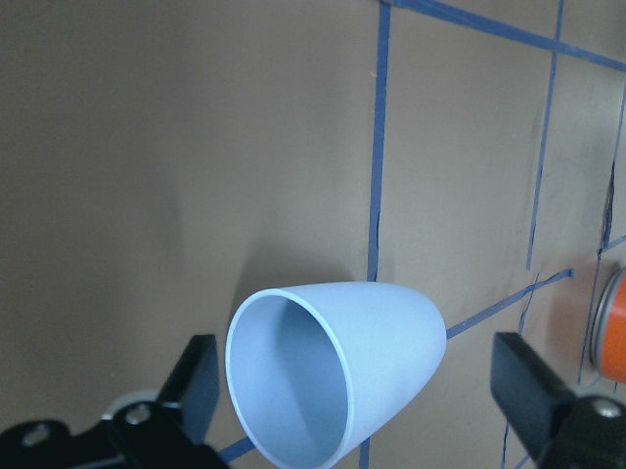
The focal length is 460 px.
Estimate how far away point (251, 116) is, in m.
0.212
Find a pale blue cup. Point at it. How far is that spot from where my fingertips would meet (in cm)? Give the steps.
Where the fingertips would meet: pixel (353, 343), depth ≈ 15.9 cm
Pale blue cup: pixel (300, 370), depth ≈ 24.7 cm
Ahead = object depth − fingertip depth = 24.7 − 15.9 = 8.8 cm
Right of the fingertips ≈ -2.2 cm
Down from the fingertips ≈ 3.6 cm
Total distance = √(ahead² + right² + down²) = √(8.8² + (-2.2)² + 3.6²) = 9.8 cm
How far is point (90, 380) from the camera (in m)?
0.184
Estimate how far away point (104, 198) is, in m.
0.175
